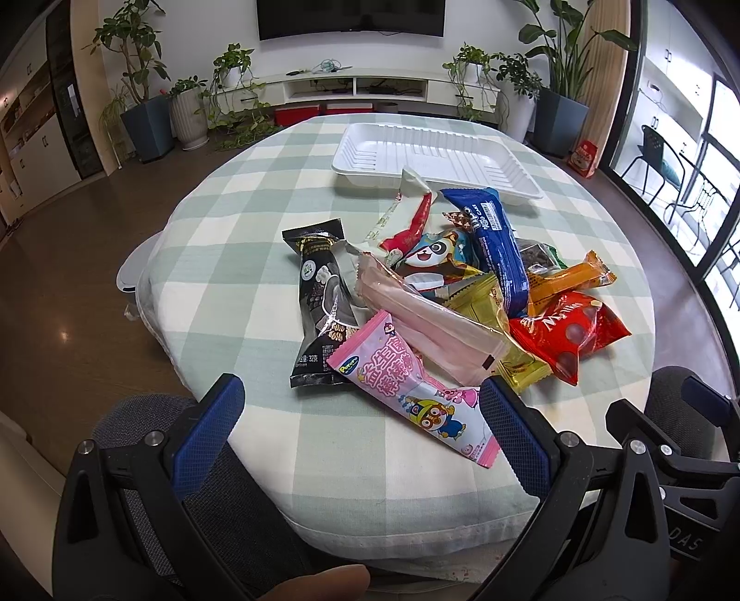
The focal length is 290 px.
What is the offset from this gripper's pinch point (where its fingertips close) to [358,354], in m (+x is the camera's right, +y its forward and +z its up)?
(-0.001, 0.040, -0.001)

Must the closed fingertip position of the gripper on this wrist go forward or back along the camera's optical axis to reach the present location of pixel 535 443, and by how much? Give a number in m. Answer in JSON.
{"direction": "back", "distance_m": 0.068}

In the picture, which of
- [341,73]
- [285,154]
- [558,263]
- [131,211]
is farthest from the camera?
[341,73]

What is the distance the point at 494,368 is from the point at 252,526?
0.176 metres

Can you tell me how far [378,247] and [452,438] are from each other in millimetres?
148

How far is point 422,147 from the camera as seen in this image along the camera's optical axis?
0.431 metres

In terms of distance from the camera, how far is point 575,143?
1593mm

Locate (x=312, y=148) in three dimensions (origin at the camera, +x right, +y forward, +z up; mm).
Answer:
(-79, 424, 243)

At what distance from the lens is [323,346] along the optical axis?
17.6cm

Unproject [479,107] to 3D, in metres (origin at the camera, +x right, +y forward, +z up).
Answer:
(0.843, 1.576, 1.331)

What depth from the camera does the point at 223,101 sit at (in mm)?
1522

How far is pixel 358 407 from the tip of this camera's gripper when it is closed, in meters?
0.055

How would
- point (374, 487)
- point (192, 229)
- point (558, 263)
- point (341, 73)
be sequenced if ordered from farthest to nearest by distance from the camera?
1. point (341, 73)
2. point (192, 229)
3. point (558, 263)
4. point (374, 487)

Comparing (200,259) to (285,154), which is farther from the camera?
(285,154)

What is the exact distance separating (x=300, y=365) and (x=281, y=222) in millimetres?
180

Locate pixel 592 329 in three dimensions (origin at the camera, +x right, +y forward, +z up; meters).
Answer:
(0.161, 0.148, -0.023)

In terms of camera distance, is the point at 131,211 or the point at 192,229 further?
the point at 131,211

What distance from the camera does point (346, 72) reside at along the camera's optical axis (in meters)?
1.525

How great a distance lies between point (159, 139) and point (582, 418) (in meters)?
2.656

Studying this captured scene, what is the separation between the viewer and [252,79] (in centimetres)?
150.2

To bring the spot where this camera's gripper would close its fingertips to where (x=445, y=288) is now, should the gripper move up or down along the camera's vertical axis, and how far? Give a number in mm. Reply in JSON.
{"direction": "up", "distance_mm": 40}

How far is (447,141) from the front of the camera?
42.4 cm

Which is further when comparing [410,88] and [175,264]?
[410,88]

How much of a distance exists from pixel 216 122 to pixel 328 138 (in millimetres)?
1850

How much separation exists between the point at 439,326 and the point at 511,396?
0.282ft

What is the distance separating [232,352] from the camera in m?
0.197

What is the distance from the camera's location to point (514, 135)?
5.629 ft
